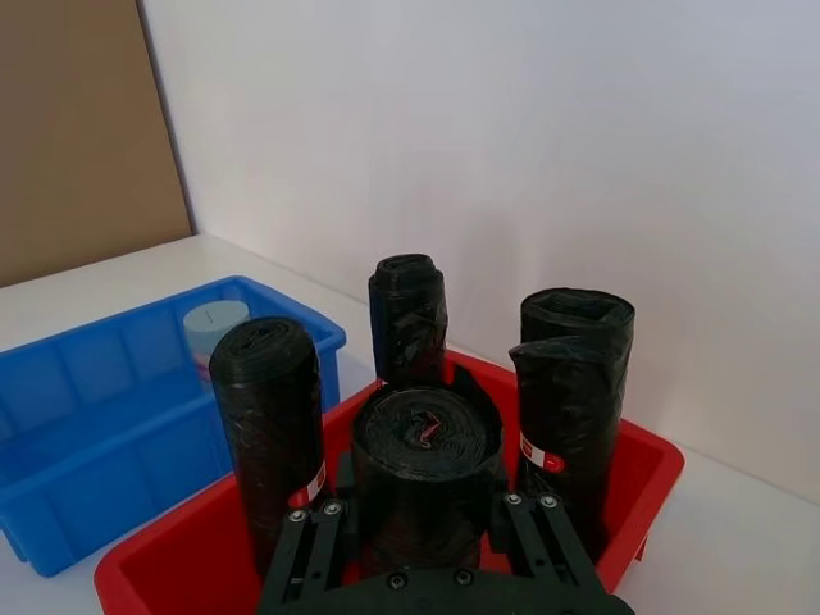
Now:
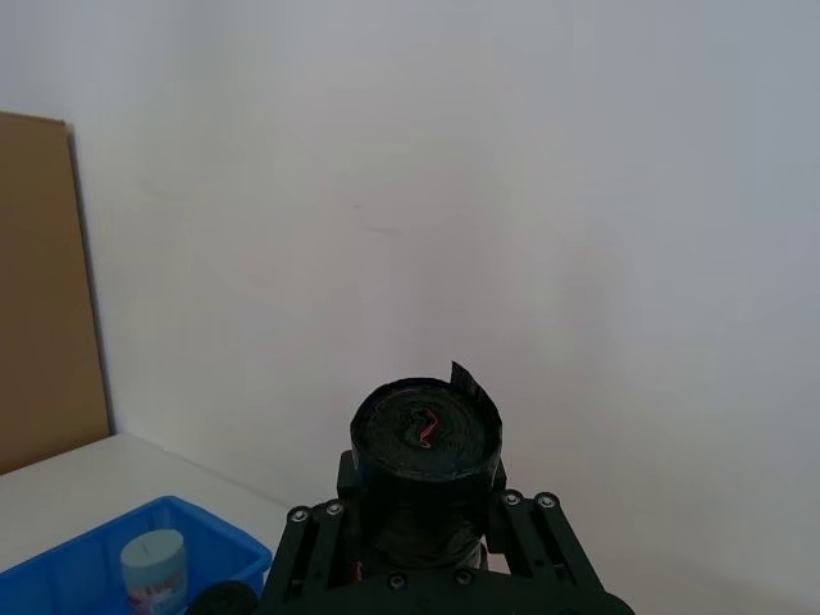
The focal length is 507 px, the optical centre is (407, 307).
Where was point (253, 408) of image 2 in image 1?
[327, 193]
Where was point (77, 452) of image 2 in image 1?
[160, 248]
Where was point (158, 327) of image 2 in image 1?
[224, 107]
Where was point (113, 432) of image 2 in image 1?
[195, 232]
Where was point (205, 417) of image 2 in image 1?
[279, 209]
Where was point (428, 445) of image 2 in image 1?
on the gripper
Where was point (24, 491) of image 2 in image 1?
[113, 276]
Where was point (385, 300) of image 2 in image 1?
[491, 20]
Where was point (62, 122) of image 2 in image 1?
out of view
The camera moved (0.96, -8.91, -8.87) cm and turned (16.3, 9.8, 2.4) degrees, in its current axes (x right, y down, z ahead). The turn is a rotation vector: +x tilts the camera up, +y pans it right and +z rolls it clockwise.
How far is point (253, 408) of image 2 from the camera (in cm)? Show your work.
Match in image 1: (327, 193)
Lens distortion: small
Corrected for the turn = (327, 193) rotated by (-16.3, -9.8, -2.4) degrees = (235, 343)
Shift in y = 343 - 408 = -65 px
Pixels from centre = 343 - 307 = 36 px
Depth = (focal length * move down - pixels from centre * move ahead) / shift = (507 * (-8.91) - 36 * (-8.87)) / (-65) = (-4517.37 - (-319.32)) / (-65) = -4198.05 / (-65) = 64.6 cm
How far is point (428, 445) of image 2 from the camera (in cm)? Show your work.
Match in image 1: it moves with the camera, so can't triangulate
Estimated depth: about 13.5 cm
